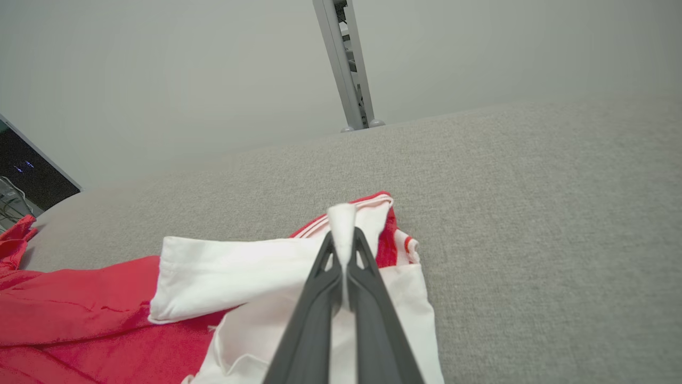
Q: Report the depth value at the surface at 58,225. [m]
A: roughly 0.393 m
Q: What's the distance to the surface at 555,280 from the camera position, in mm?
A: roughly 143 mm
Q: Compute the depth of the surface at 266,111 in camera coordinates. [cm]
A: roughly 63.0 cm
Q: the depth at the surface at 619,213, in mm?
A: roughly 161 mm
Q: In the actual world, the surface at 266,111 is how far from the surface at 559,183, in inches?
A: roughly 23.5 in
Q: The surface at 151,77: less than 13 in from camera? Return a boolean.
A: false
